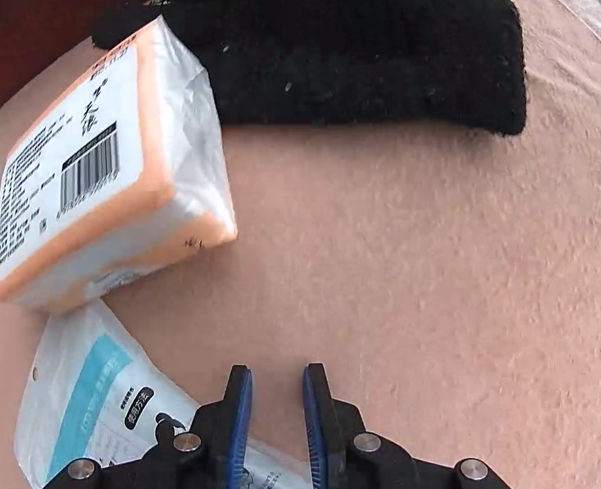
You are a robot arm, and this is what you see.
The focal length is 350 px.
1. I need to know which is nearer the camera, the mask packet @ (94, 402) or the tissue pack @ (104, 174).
Should be the tissue pack.
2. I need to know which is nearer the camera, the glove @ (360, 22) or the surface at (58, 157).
Should be the surface at (58, 157).
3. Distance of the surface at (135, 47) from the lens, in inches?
Estimated at 4.0 in.
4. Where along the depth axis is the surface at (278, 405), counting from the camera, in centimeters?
Looks like 11.7 cm.
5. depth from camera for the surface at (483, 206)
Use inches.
The depth is 4.8 in.
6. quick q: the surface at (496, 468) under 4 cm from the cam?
No.
